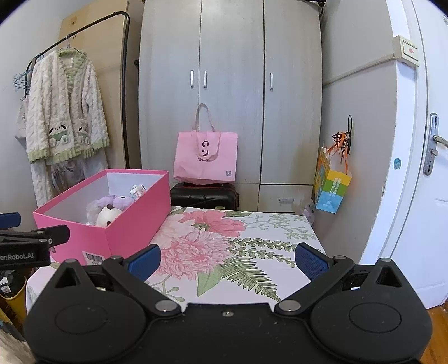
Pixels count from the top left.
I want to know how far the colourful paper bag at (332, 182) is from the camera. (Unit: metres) It's about 0.771 m away.
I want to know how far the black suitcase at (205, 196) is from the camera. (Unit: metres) It's about 1.011 m away.
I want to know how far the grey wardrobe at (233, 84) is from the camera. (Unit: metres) It's about 0.998 m away.
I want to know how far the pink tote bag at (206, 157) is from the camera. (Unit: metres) It's about 1.035 m away.
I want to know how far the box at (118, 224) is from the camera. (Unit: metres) It's about 0.287 m away.
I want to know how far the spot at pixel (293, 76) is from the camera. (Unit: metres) It's about 0.974 m away.
